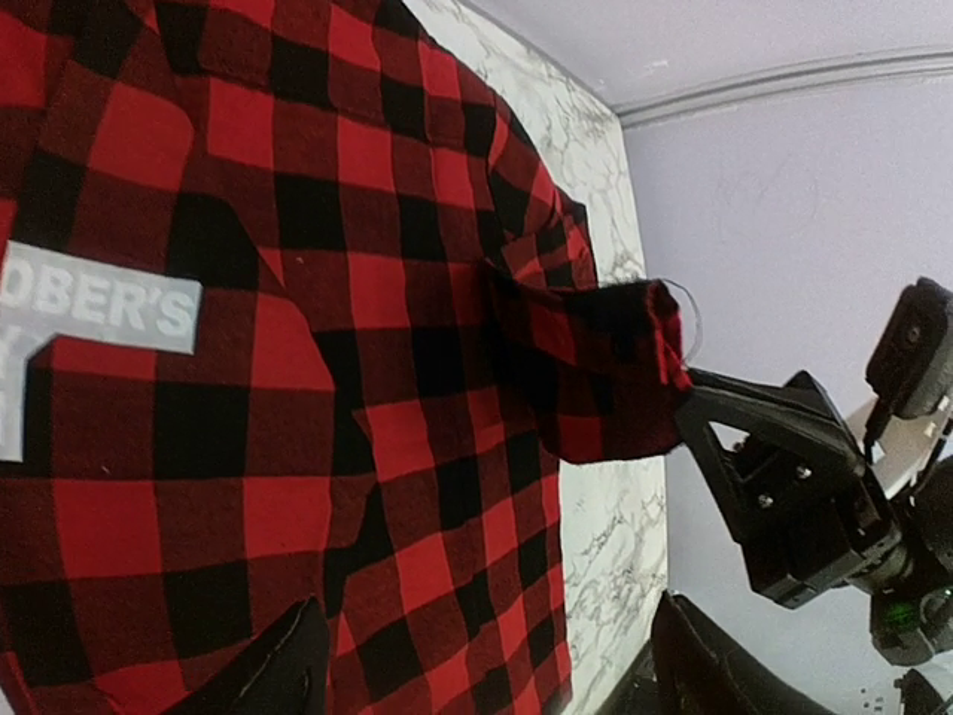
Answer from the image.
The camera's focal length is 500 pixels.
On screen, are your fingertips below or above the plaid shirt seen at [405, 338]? The fingertips appear below the plaid shirt seen at [405, 338] in the frame.
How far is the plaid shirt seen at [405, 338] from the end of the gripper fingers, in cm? Distance is 20.2cm.
